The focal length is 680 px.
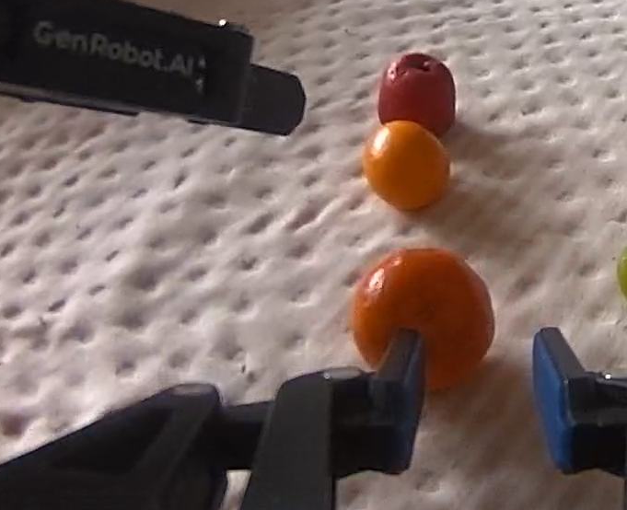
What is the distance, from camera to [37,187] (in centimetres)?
30.7

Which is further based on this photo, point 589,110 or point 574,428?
point 589,110

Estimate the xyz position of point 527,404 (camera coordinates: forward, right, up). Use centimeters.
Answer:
(18.3, 5.8, -4.3)

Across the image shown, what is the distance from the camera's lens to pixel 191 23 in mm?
130

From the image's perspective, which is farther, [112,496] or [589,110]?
[589,110]

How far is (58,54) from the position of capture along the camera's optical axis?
0.376 feet

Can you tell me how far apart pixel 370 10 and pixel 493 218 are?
7.54 inches

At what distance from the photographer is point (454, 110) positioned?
0.272 m

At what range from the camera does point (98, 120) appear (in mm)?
340

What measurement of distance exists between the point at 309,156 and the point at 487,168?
0.250 ft

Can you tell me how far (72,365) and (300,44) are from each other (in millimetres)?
220

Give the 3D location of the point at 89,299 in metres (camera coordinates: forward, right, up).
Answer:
(0.246, -0.084, -0.018)

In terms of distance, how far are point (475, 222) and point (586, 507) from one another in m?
0.115

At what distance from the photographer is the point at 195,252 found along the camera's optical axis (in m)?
0.256

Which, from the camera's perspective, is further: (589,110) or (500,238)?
(589,110)

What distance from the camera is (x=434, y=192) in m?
0.240

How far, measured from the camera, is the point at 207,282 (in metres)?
0.244
